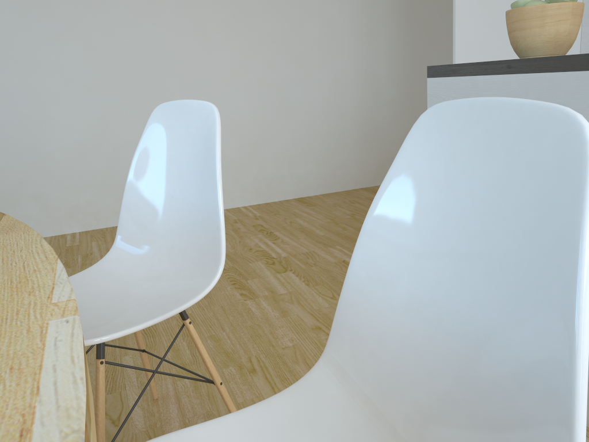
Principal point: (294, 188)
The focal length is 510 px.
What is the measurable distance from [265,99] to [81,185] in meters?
1.45

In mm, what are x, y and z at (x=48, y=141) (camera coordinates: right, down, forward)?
(-1622, -309, 3349)

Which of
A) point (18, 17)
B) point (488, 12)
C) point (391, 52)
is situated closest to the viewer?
point (488, 12)

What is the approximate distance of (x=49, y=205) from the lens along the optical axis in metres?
3.42

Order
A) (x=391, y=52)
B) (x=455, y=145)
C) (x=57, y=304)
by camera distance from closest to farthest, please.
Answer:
(x=57, y=304) < (x=455, y=145) < (x=391, y=52)

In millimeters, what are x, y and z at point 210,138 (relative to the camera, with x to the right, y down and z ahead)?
(-203, -121, 1233)

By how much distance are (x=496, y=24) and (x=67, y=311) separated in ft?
9.70

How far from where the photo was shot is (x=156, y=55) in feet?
11.5

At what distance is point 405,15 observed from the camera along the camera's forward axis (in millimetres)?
4195

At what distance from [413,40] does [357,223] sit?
1.85 meters

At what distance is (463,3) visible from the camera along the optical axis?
279 centimetres

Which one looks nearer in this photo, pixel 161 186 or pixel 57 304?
pixel 57 304

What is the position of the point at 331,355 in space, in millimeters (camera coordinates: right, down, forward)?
(56, 250, 766)

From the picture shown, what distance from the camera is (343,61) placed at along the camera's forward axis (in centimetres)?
405

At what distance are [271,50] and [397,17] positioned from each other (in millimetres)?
1141

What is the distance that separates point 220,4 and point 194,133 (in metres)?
2.62

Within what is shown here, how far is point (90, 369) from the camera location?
176 cm

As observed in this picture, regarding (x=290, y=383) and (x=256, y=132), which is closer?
(x=290, y=383)

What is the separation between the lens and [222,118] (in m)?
3.76

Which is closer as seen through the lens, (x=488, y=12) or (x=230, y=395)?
(x=230, y=395)

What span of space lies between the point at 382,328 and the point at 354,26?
3678mm

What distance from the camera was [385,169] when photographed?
4.38m

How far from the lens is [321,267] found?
2.57 metres
